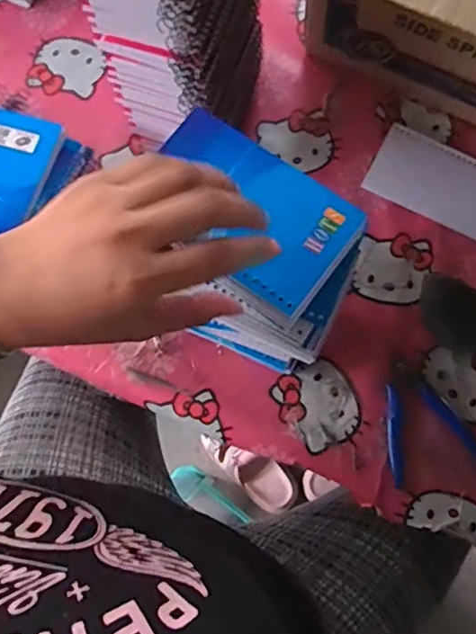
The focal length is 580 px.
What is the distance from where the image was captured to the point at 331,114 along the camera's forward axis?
24.07 inches

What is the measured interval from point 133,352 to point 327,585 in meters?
0.277

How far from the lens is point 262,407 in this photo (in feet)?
1.759

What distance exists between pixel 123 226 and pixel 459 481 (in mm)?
387

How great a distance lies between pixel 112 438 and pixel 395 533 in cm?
30.2

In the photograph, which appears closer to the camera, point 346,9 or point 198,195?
point 198,195

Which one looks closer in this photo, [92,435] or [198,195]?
[198,195]

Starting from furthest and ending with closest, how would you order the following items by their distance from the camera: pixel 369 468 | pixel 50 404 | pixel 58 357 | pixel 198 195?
pixel 50 404 > pixel 58 357 > pixel 369 468 > pixel 198 195

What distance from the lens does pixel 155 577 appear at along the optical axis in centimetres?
27.2

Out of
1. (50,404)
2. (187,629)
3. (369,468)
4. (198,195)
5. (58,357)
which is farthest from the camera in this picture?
(50,404)

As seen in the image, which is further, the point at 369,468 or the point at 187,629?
the point at 369,468

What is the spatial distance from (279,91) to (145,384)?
33.9cm

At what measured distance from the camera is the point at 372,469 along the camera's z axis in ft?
1.671

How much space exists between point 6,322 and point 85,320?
0.040 meters

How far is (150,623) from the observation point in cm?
25.0

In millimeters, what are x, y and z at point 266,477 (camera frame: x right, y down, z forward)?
(59, 323, 1154)

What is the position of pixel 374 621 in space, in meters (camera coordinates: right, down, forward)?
(0.121, 0.271, 0.501)

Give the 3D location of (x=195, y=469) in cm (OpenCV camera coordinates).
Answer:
(-8.5, 31.4, 119.2)

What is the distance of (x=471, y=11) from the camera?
34.1 centimetres

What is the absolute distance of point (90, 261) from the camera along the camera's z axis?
0.900ft

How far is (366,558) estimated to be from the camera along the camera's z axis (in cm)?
53.8

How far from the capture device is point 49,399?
2.052 feet

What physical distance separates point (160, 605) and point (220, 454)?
3.057ft
